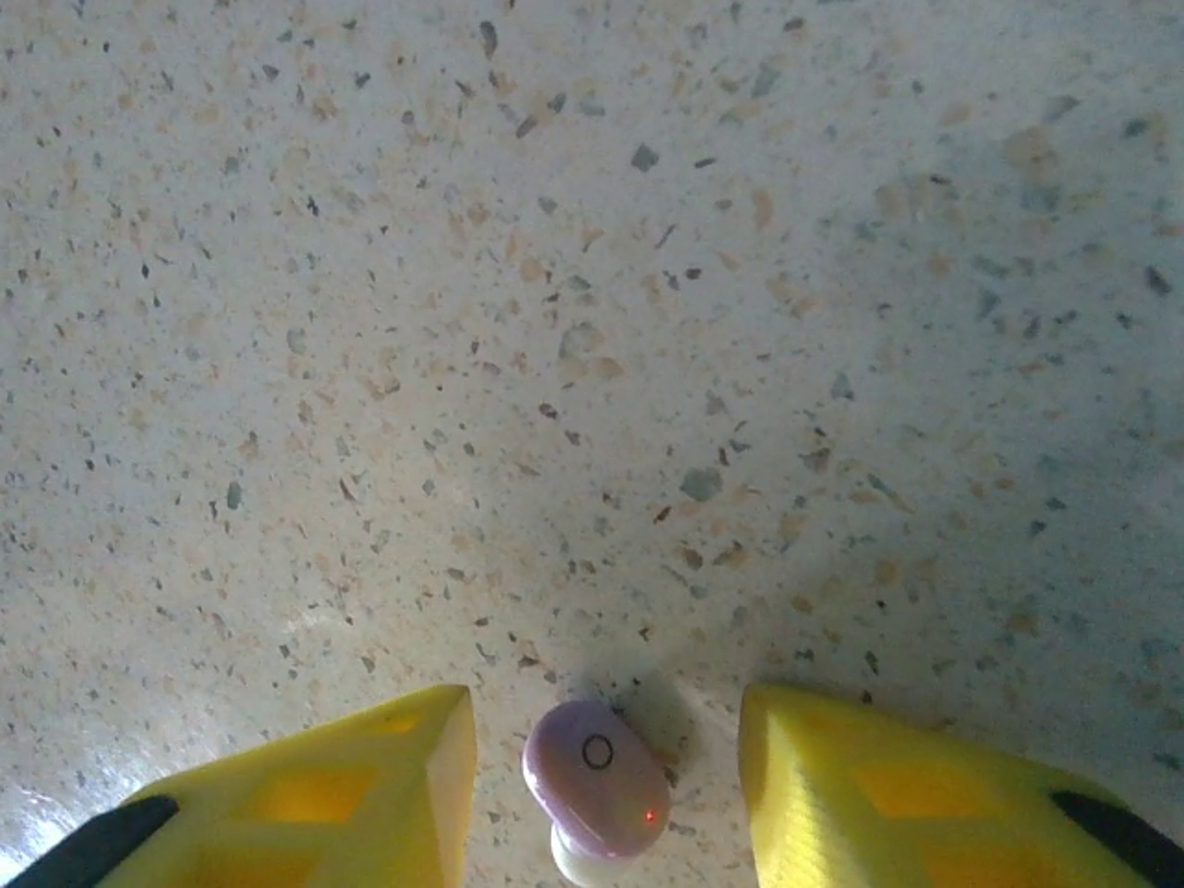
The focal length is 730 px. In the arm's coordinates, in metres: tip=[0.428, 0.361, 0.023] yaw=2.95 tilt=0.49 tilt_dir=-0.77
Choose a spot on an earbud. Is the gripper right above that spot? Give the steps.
Earbud: at (589, 768)
Going straight down, the gripper lands at: (617, 704)
Gap right in the image ~ -0.002 m
Gap up in the image ~ -0.006 m
Image right, in the arm's axes = (cos(yaw), sin(yaw)) = (cos(2.95), sin(2.95)) = (-0.982, 0.190)
Image up, in the arm's axes = (-sin(yaw), cos(yaw)) = (-0.190, -0.982)
Move = gap right * image right + gap up * image up = -0.002 * (-0.982, 0.190) + (-0.006) * (-0.190, -0.982) = (0.003, 0.006) m
New position = tip + move = (0.428, 0.361) + (0.003, 0.006) = (0.431, 0.367) m
Length of the move = sqrt(0.003**2 + 0.006**2) = 0.007 m
Lined up (within 0.02 m)? 0.007 < 0.02, so yes
